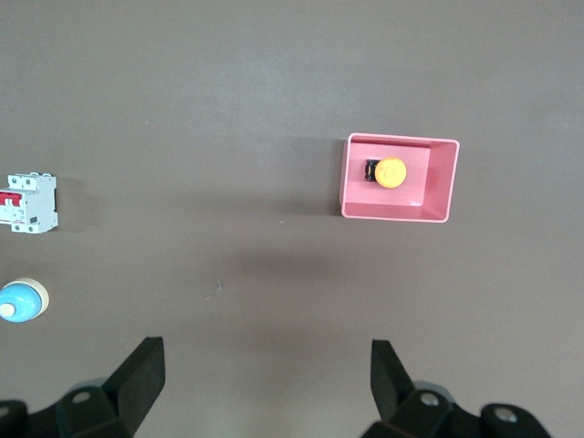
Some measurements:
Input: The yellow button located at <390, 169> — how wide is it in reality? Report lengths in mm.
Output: It's about 39 millimeters across.
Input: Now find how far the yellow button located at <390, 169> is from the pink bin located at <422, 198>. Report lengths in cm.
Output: Straight line: 12.9 centimeters.
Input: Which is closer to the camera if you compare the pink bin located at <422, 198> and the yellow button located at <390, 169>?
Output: Looks like the yellow button.
